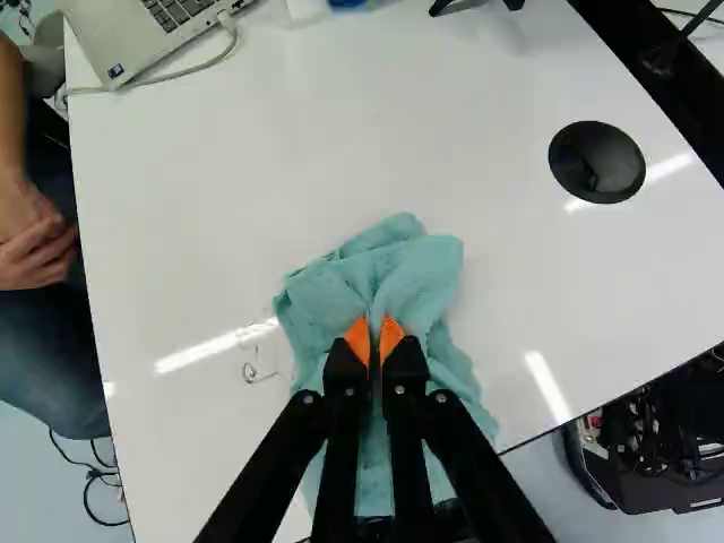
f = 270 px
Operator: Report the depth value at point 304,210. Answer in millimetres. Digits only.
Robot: 262
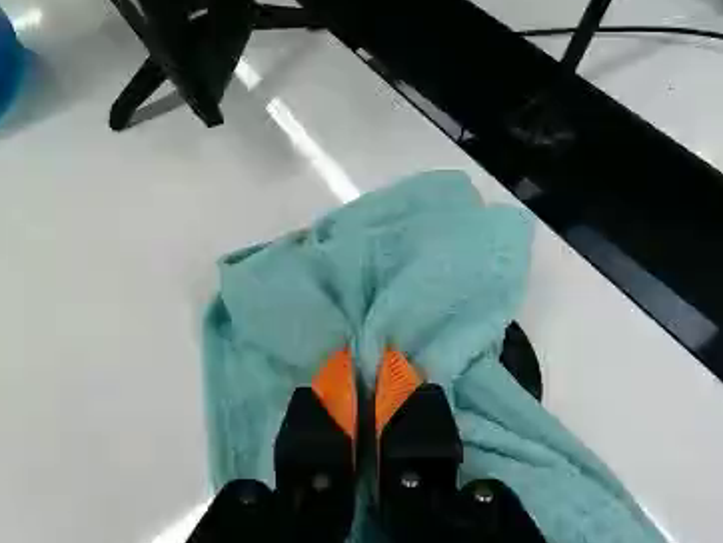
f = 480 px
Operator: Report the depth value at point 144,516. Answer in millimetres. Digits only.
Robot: 195
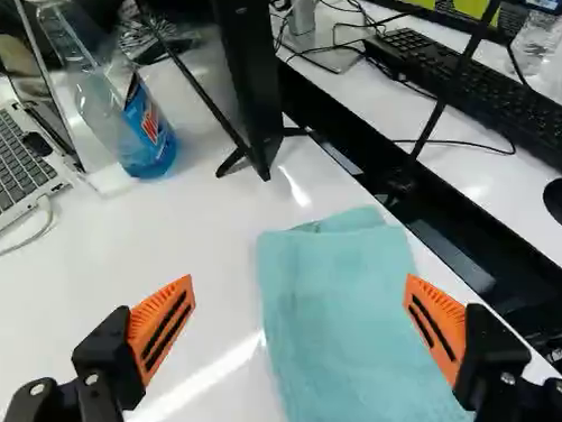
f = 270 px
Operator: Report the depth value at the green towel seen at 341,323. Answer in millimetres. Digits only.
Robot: 253
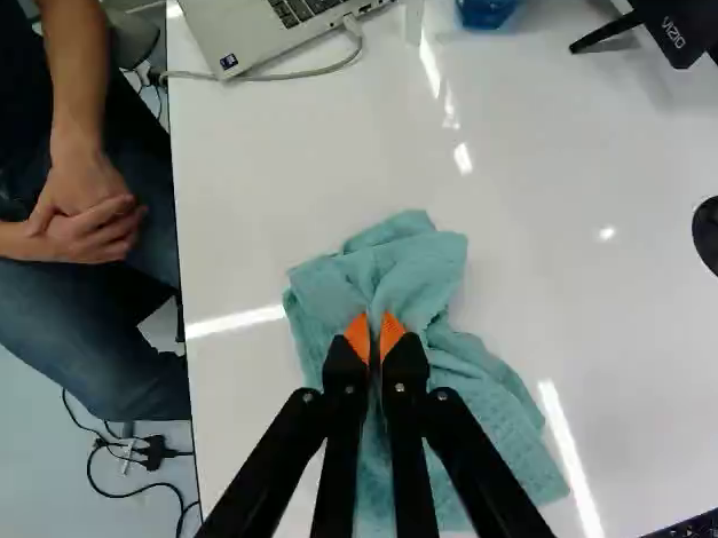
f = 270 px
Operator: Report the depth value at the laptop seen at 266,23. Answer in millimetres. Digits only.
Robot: 324
